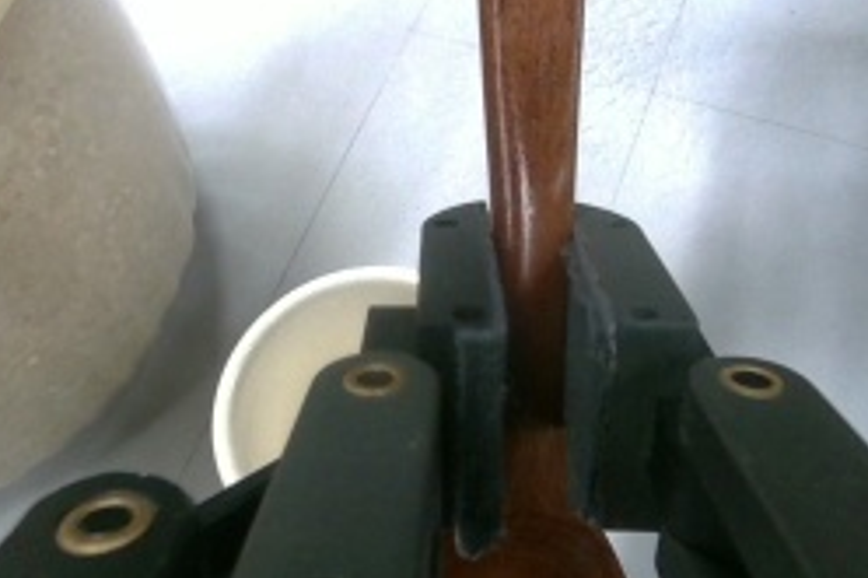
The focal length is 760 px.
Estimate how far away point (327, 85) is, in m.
0.274
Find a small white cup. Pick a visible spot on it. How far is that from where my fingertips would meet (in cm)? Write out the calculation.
Where the fingertips would meet: at (502, 307), depth: about 10.8 cm
Small white cup: at (306, 331), depth: about 16.8 cm
Forward = object depth - fingertip depth = 16.8 - 10.8 = 6.0 cm
Right of the fingertips: about -4.1 cm
Down from the fingertips: about 0.3 cm
Distance = sqrt(forward^2 + right^2 + down^2) = sqrt(6.0^2 + (-4.1)^2 + 0.3^2) = 7.3 cm
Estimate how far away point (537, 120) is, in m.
0.104
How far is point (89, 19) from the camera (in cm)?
16.8
